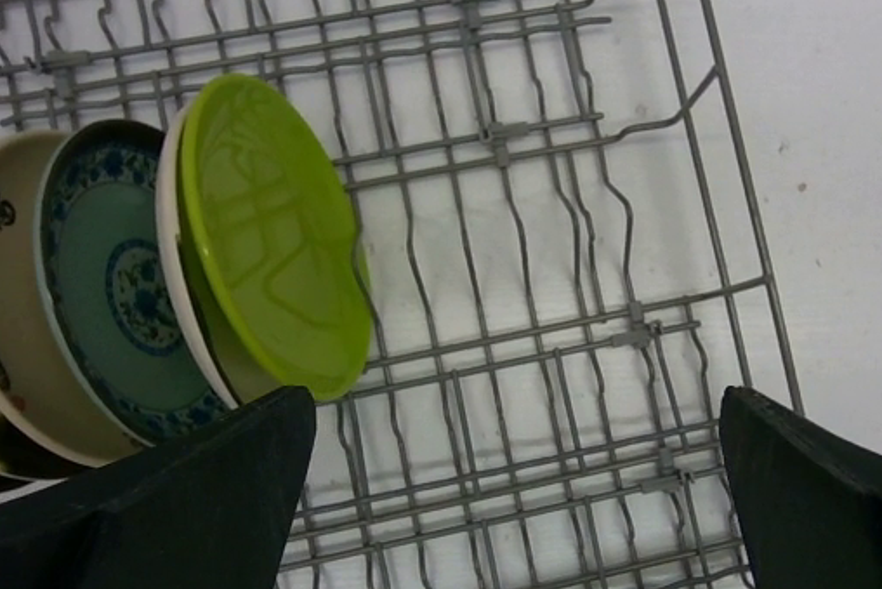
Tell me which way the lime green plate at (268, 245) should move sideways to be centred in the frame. right
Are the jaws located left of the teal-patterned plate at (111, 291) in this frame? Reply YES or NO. NO.
